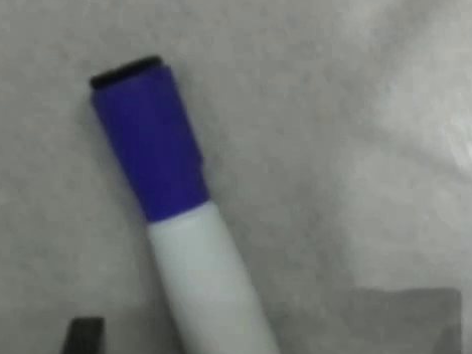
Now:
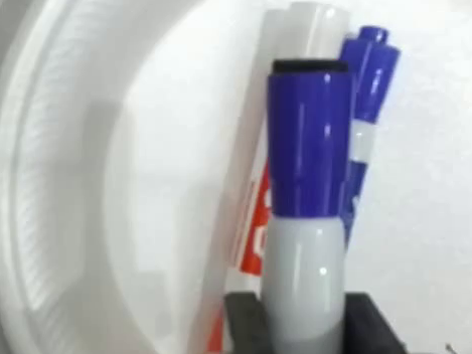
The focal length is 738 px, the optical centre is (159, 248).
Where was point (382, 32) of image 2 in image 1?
out of view
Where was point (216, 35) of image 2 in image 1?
out of view
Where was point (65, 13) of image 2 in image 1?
out of view
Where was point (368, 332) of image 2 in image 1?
on the gripper
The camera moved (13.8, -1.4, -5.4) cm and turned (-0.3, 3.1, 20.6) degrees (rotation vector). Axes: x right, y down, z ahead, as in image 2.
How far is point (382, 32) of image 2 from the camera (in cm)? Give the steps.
In image 1: out of view, so can't triangulate
Depth by eye ≈ 22.8 cm
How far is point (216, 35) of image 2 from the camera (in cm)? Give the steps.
In image 1: out of view, so can't triangulate
Depth by eye ≈ 21.9 cm
